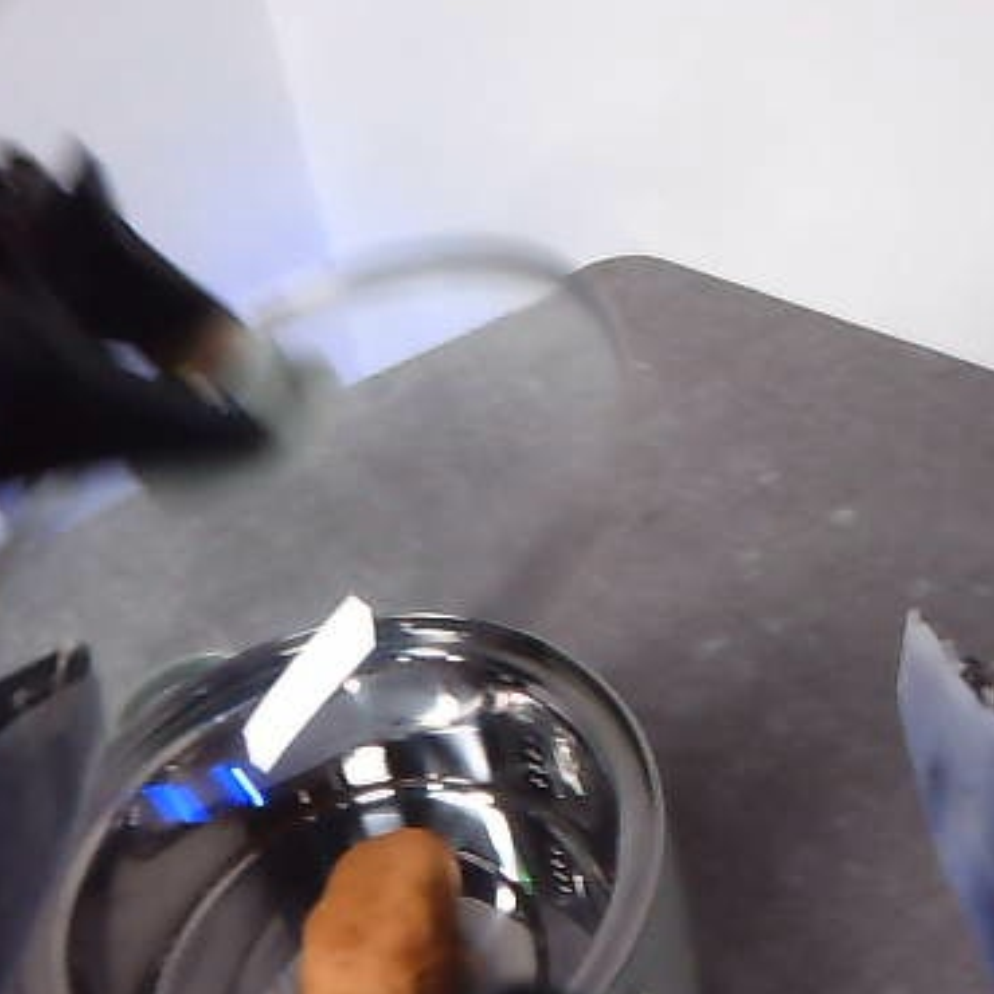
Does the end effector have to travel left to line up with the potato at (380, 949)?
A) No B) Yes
B
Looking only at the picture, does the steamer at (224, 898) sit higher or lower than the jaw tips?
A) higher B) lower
B
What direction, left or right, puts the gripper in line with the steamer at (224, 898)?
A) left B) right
A
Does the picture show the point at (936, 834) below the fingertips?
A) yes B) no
A
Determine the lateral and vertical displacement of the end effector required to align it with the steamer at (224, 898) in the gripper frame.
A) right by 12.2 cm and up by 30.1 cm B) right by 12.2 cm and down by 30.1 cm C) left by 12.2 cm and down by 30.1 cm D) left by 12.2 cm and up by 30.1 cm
C
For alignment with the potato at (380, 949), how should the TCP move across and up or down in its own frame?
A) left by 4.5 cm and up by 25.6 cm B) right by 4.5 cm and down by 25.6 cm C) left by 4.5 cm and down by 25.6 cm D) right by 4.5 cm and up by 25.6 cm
C
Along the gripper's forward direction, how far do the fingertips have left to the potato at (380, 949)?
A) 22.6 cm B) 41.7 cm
A
